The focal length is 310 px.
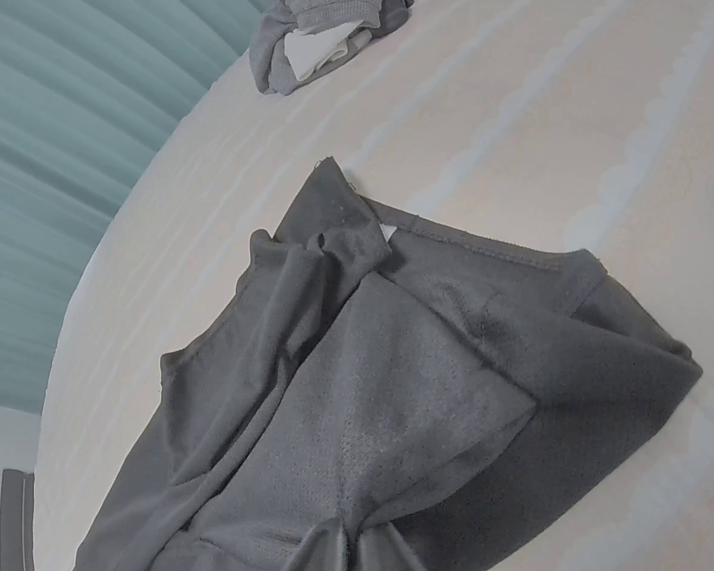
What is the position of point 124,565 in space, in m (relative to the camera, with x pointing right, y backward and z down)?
(-0.178, -0.137, 0.199)

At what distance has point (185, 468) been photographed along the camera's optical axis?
0.467ft

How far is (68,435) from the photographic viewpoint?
40.0 centimetres

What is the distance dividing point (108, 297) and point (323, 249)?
593 mm

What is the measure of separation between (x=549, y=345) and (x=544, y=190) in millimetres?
82

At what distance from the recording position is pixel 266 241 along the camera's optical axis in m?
0.191

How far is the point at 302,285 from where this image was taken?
0.137 metres

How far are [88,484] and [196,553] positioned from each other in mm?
319

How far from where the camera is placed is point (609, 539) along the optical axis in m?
0.057

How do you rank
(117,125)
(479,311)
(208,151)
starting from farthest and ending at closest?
1. (117,125)
2. (208,151)
3. (479,311)

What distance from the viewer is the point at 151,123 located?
1.213 m

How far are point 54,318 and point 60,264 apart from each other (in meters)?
0.375

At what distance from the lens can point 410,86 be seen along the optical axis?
0.229 meters

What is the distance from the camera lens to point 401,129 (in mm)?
207

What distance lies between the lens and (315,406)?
0.118 metres

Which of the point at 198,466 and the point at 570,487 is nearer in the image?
the point at 570,487

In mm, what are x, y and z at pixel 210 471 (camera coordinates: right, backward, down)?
(-79, -137, 96)

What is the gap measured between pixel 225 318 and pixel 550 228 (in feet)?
0.617

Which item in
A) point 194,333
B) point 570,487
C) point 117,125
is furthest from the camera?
point 117,125

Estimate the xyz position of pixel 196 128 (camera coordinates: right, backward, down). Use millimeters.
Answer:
(-377, -692, -395)

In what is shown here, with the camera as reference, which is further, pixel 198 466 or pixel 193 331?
pixel 193 331

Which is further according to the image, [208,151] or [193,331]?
[208,151]

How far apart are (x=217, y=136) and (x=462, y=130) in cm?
45.4
